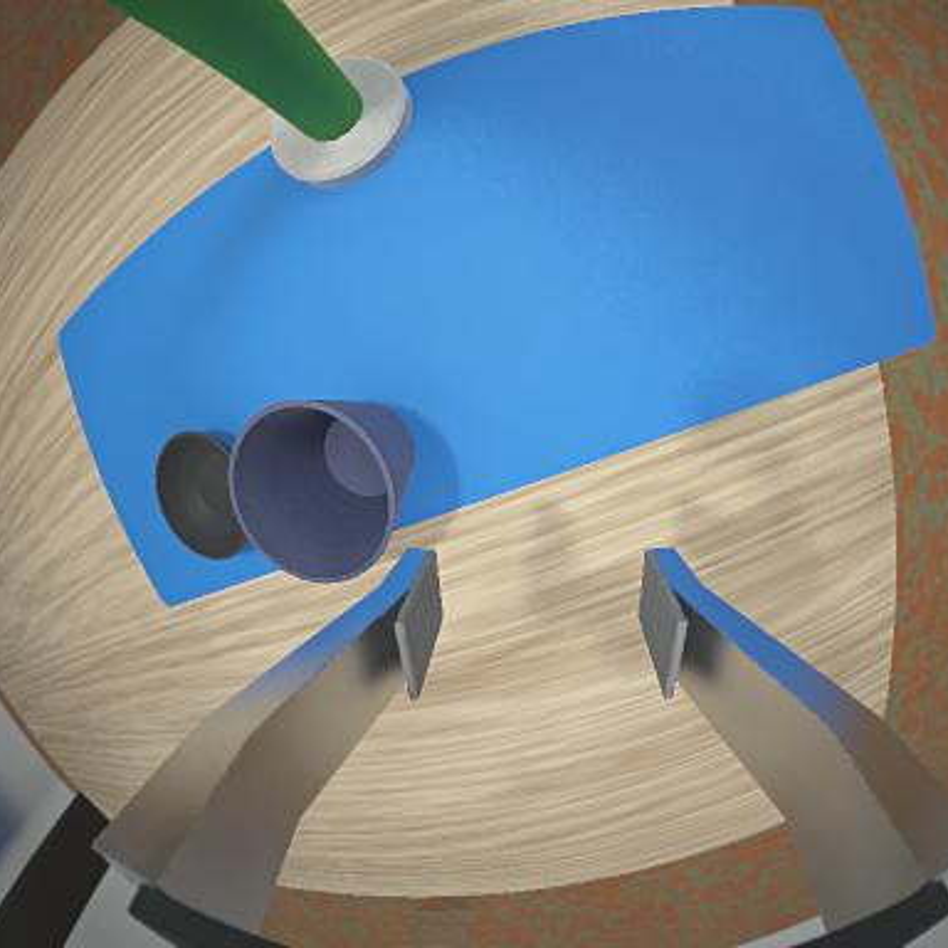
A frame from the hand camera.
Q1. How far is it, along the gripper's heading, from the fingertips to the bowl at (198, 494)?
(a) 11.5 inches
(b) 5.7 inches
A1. b

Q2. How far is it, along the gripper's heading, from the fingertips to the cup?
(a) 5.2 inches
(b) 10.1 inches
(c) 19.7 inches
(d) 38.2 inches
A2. a

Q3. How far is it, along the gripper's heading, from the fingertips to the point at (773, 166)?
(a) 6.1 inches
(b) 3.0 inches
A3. a

